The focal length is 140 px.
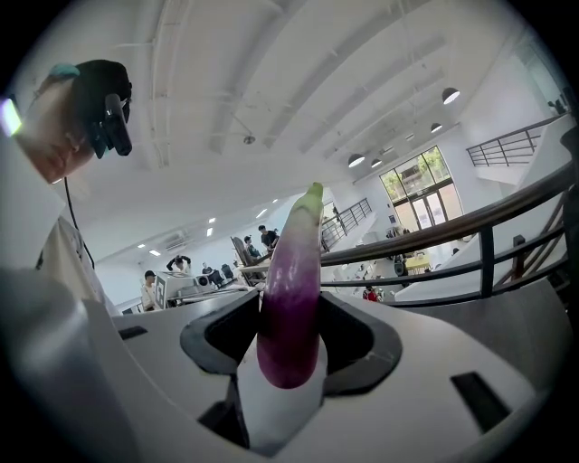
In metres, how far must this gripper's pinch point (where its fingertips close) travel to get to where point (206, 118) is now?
3.102

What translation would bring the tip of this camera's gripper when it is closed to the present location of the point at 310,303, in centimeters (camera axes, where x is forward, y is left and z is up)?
(-1.4, -2.1, -0.6)

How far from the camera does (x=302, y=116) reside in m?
3.033

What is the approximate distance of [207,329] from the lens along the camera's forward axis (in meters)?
0.053

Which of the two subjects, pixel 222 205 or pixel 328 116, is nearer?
pixel 222 205

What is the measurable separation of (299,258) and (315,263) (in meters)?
0.013

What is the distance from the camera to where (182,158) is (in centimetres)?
224.7

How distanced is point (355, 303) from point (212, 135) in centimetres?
333.0

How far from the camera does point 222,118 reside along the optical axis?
206.3cm

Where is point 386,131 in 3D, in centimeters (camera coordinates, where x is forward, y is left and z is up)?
(441.9, -403.5, 395.8)

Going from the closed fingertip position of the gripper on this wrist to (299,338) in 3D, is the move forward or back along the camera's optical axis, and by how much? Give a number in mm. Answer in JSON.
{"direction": "back", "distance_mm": 22}

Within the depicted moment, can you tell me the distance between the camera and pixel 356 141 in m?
4.656

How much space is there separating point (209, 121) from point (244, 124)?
0.785m

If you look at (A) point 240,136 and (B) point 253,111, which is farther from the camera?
(A) point 240,136

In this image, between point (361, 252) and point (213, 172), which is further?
point (213, 172)

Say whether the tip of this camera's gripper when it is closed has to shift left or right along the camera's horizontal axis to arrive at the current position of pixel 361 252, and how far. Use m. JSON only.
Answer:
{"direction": "right", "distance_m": 0.399}

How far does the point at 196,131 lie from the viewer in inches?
78.73

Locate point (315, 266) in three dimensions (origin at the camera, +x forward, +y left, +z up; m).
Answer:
(0.101, -0.018, -0.032)

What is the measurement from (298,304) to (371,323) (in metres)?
0.051

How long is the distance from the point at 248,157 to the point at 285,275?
381.3cm

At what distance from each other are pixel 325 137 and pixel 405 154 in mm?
4241

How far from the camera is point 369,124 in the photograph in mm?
3896

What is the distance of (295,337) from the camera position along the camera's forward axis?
0.277 feet

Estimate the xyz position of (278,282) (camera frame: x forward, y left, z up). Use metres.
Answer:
(0.095, 0.010, -0.043)

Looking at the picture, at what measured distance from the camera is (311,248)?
0.104 m

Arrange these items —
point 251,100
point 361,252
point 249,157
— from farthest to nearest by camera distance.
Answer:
point 249,157 → point 251,100 → point 361,252

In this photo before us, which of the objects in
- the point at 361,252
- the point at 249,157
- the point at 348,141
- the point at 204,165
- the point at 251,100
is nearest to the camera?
the point at 361,252
